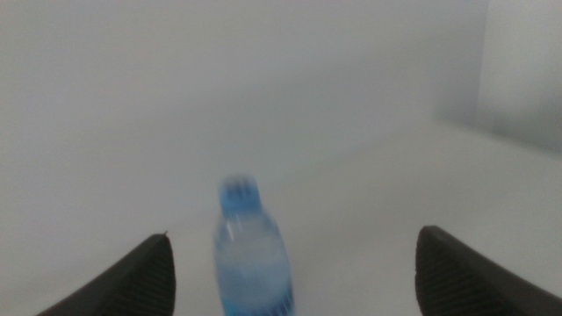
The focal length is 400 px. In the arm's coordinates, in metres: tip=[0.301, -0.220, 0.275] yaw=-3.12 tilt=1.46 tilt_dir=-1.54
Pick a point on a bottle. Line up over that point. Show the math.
Bottle: pixel (252, 269)
Where the gripper would land: below the picture
Offset right in the picture ≈ -0.040 m
Offset up in the picture ≈ 0.154 m
Picture right, in the arm's axes = (cos(yaw), sin(yaw)) = (cos(-3.12), sin(-3.12)) = (-1.000, -0.022)
Picture up, in the arm's axes = (-sin(yaw), cos(yaw)) = (0.022, -1.000)
Move = offset right · picture right + offset up · picture up = -0.040 · (-1.000, -0.022) + 0.154 · (0.022, -1.000) = (0.043, -0.153) m
Goal = tip + move = (0.301, -0.220) + (0.043, -0.153) = (0.344, -0.373) m
Distance to move = √(0.043² + (-0.153)²) = 0.159 m
Lined up before the move (within 0.02 m)? 0.159 ≥ 0.02, so no
